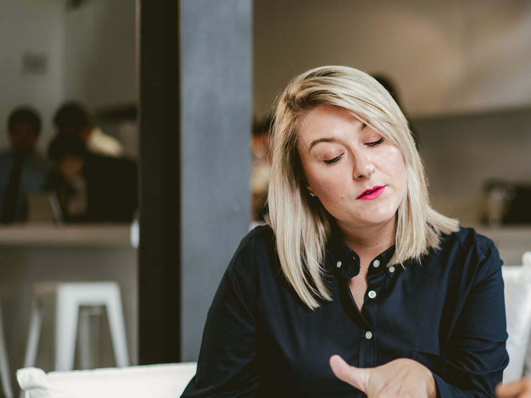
Prompt: distance from camera to the white cushion at column 513, row 371? [centimetres] A rough figure will do.
Response: Roughly 202 cm.

Prompt: Any idea how far the white cushion at column 513, row 371 is from pixel column 391, row 254? [centimetres] A rough figure will do.
Response: Roughly 38 cm.

Prompt: In this picture, how far from the camera is the navy blue button-up shirt? [centimetres] A rough figure will do.
Response: Roughly 171 cm.

Prompt: How far is pixel column 356, row 269 from me, looking through this camera? [centimetres] A rough figure will do.
Response: Roughly 175 cm.

Prompt: Pixel column 383, row 111 — depth? [centimetres] A rough figure will do.
Response: Roughly 170 cm.

